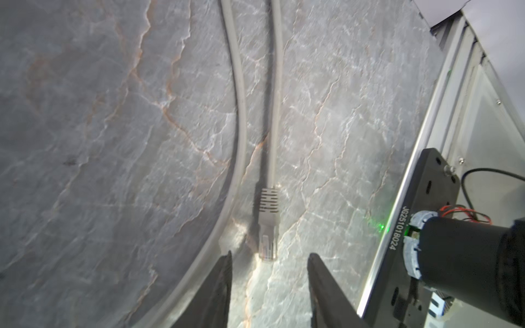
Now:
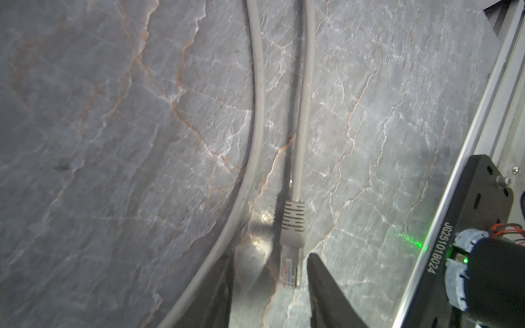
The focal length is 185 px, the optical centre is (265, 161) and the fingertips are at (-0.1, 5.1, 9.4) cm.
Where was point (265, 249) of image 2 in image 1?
[246, 229]
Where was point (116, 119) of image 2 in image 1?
[116, 122]
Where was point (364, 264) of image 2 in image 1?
[333, 243]
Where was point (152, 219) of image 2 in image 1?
[147, 205]
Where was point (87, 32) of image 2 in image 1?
[89, 51]
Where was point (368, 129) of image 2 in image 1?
[332, 128]
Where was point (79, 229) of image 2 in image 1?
[84, 215]
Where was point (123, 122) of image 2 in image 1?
[121, 124]
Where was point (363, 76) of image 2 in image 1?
[326, 84]
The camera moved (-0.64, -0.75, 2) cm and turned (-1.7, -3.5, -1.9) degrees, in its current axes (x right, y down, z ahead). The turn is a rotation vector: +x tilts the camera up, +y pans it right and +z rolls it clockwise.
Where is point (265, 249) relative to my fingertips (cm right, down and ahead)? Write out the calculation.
Match in image 1: (246, 229)
Lens distortion: small
With the camera's turn undone = (246, 229) rotated by (1.7, 3.5, 1.9) degrees = (255, 222)
Parallax in y = 222 − 249 = -27 px
Pixels from centre = 222 − 161 = 61 px
Depth = (focal length × move down − pixels from centre × move ahead) ÷ parallax = (185 × (-0.75) − 61 × 2) ÷ (-27) = (-138.75 − 122) ÷ (-27) = -260.75 ÷ (-27) = 9.7 cm
Right of the camera ≈ 0.0 cm
Down from the camera ≈ 4.3 cm
From the fingertips = (right, down, depth) − fingertips = (0.0, 4.3, 9.7) − (-0.1, 5.1, 9.4) = (0.1, -0.8, 0.3) cm
Between the fingers? maybe
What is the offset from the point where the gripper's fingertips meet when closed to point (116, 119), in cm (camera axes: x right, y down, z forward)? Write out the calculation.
Match in image 1: (116, 122)
Lens distortion: small
With the camera's turn undone = (116, 122) rotated by (1.7, 3.5, 1.9) degrees = (134, 114)
Parallax in x = 134 − 116 = 18 px
Pixels from centre = 134 − 265 = -131 px
Depth = (focal length × move right − pixels from centre × move ahead) ÷ parallax = (185 × (-0.64) − (-131) × 2) ÷ 18 = (-118.4 − (-262)) ÷ 18 = 143.6 ÷ 18 = 8.0 cm
Right of the camera = (x − centre x) × depth ÷ focal length = (116 − 265) × 8.0 ÷ 185 = -6.4 cm
Down from the camera = (y − centre y) × depth ÷ focal length = (119 − 161) × 8.0 ÷ 185 = -1.8 cm
From the fingertips = (right, down, depth) − fingertips = (-6.4, -1.8, 8.0) − (-0.1, 5.1, 9.4) = (-6.3, -6.9, -1.4) cm
Between the fingers? no
